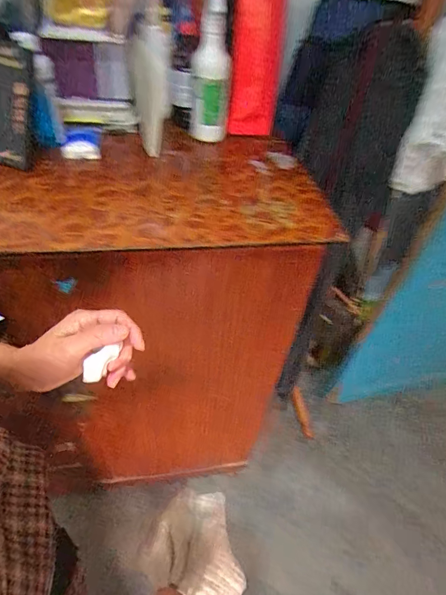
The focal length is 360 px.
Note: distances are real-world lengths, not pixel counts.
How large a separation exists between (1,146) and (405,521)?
1.582 metres

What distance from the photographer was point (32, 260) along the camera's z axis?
498 mm

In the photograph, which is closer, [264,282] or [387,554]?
[264,282]

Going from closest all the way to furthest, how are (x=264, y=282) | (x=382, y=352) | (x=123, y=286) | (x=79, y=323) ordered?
(x=79, y=323)
(x=123, y=286)
(x=264, y=282)
(x=382, y=352)

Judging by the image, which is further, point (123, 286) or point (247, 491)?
point (247, 491)

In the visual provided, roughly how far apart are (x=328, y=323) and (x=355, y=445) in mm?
639

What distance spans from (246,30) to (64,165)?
39.5 centimetres

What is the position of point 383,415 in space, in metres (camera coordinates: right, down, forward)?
(0.666, 0.490, 1.475)

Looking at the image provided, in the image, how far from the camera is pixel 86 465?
0.921 m

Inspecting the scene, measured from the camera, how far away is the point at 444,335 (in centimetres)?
135.8

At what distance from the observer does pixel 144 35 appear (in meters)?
0.655

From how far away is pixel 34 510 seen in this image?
28.1 centimetres

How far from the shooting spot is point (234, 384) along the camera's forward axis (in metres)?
0.789

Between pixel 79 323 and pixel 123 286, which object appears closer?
pixel 79 323

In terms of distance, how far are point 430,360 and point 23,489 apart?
60.04 inches

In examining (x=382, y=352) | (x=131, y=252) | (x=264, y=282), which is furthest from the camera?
(x=382, y=352)

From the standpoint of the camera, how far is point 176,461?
3.750 ft

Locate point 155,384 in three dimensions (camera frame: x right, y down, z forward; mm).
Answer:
(-141, 185, 748)

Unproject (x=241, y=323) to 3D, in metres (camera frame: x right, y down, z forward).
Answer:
(0.034, 0.051, 0.673)

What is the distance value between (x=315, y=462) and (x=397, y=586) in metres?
0.425

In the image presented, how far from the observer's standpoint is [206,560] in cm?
38.6

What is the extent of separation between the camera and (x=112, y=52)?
65.3 centimetres

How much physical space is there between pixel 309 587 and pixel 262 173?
122.4 centimetres
